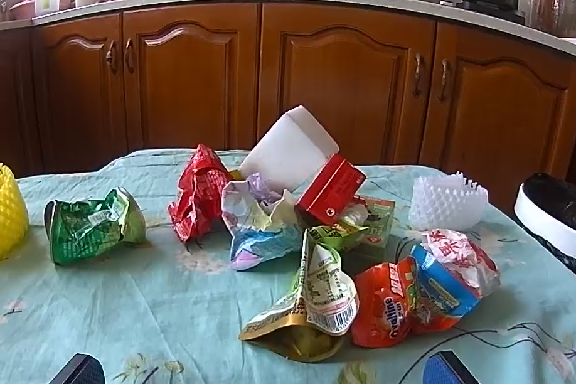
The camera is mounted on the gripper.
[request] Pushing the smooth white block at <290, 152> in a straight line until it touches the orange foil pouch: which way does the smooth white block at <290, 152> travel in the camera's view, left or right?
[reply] right
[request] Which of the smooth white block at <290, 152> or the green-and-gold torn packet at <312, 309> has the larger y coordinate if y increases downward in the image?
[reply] the green-and-gold torn packet
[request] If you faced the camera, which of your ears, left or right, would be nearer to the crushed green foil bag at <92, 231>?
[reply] right
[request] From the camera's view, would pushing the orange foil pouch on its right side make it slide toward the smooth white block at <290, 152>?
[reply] yes
